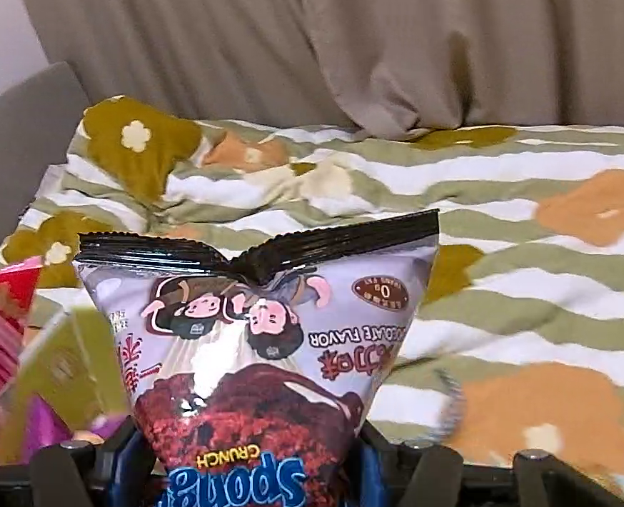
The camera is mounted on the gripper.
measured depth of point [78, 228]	118.9 centimeters.
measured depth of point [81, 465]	8.8 centimeters.
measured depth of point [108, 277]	12.1 centimeters.
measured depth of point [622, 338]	66.3 centimeters.
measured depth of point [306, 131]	148.4 centimeters.
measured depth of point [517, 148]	107.1 centimeters.
